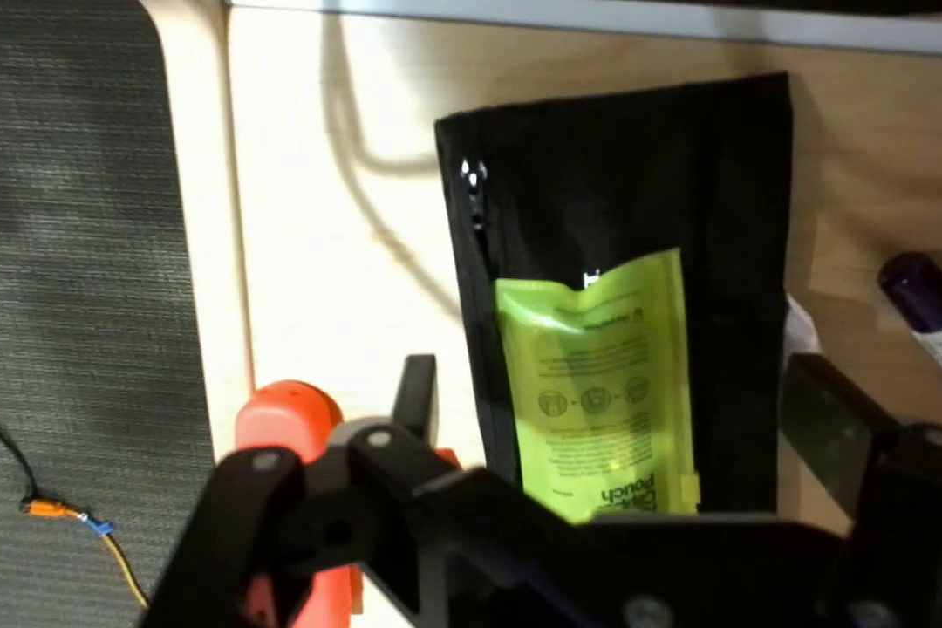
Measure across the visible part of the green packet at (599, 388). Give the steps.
True size ≈ 5.8 cm
Opposite edges: (512, 396), (688, 380)
Apparent size = sqrt((688 - 512)^2 + (396 - 380)^2) = 177 px
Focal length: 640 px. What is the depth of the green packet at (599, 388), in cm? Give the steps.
Distance from the camera = focal length * true size / apparent size = 640 * 5.8 / 177 = 21.0 cm
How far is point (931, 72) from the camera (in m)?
0.18
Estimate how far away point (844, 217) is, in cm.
19.8
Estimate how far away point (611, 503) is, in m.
0.22
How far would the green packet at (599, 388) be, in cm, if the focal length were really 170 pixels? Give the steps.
Distance from the camera = focal length * true size / apparent size = 170 * 5.8 / 177 = 5.6 cm
